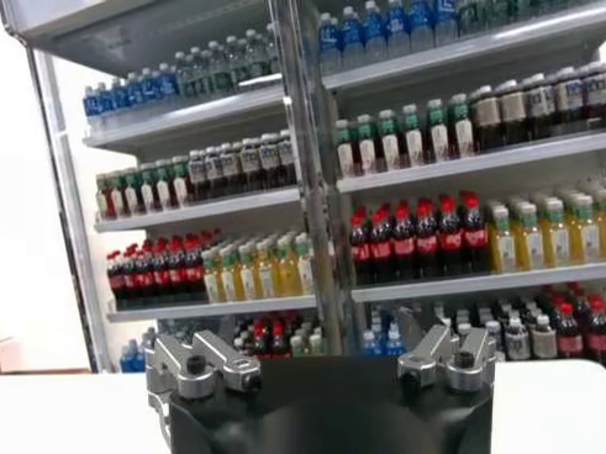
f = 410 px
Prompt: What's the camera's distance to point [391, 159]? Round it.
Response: ~1.3 meters

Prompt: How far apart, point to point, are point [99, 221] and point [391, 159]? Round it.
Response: ~1.2 meters

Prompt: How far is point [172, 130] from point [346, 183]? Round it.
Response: ~0.8 meters

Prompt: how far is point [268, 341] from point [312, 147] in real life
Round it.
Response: ~0.7 meters

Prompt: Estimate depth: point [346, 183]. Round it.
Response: ~1.3 meters

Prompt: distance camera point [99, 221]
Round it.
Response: ~1.6 meters

